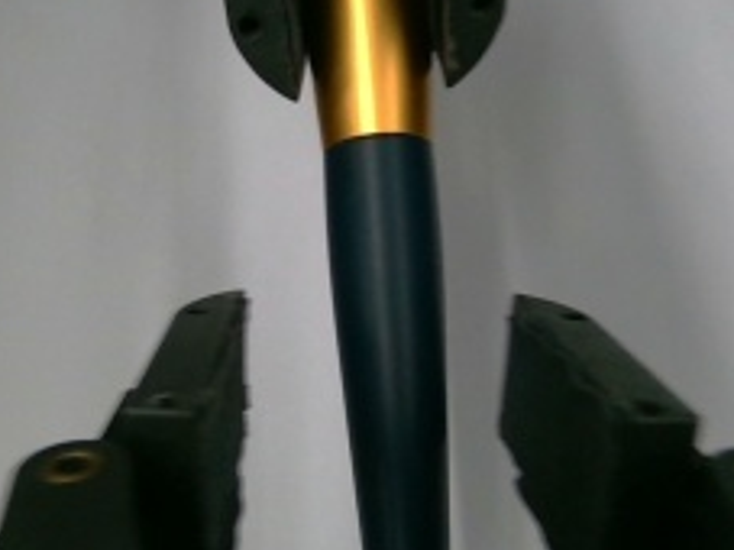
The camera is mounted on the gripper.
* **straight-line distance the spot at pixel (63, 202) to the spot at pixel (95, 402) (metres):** 0.06
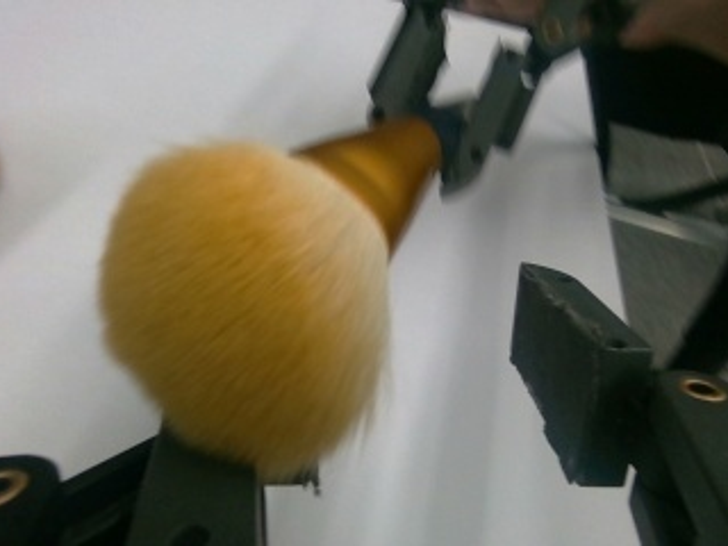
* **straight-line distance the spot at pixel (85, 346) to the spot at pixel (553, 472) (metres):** 0.18
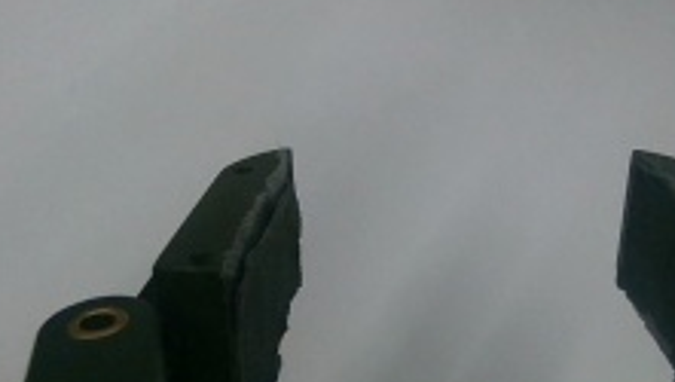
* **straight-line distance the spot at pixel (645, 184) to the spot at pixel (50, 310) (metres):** 0.15
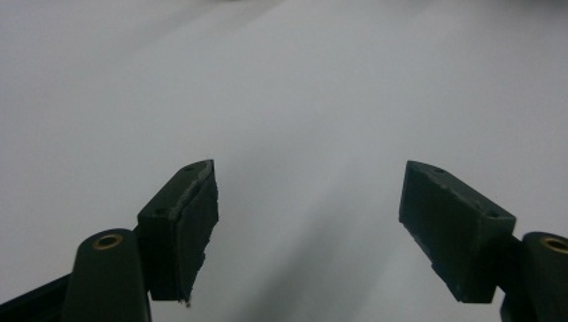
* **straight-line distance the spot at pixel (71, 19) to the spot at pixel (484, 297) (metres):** 0.34
